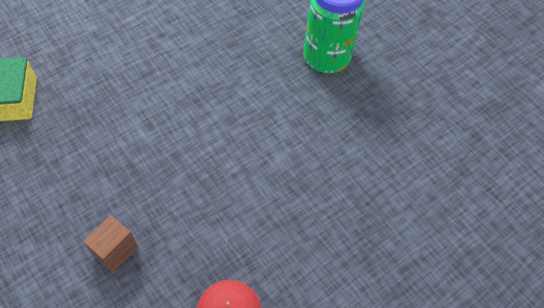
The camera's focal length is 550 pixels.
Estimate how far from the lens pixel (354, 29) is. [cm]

62.8 centimetres

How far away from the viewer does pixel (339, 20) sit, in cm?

60.3 centimetres

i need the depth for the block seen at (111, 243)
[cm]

52.5 centimetres

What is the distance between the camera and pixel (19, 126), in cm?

63.5 centimetres

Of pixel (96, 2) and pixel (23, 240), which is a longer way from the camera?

pixel (96, 2)

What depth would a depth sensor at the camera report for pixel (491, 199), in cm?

61.1 centimetres

